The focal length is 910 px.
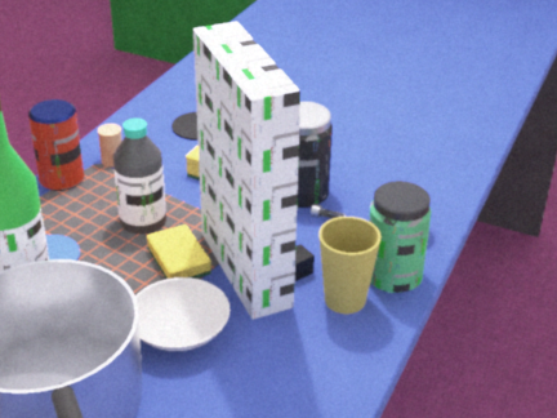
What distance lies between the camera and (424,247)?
1151 millimetres

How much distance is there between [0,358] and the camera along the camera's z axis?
3.525ft

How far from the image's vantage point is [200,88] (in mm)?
1119

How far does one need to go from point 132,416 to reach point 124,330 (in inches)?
4.09

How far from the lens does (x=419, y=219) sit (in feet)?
3.663

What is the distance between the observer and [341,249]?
3.799 ft

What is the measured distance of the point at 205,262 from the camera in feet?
3.900

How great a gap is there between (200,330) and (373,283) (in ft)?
0.769

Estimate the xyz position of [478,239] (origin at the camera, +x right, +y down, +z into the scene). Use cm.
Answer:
(56.1, 8.5, 252.2)

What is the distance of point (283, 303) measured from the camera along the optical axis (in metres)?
1.142

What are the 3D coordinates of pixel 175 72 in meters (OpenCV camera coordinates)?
(-0.188, -0.250, 1.665)

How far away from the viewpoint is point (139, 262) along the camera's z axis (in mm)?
1223

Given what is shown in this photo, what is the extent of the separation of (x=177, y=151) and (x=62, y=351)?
1.500 feet

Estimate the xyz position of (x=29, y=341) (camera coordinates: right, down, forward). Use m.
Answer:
(-0.296, 0.157, 1.095)

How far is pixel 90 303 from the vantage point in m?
1.073
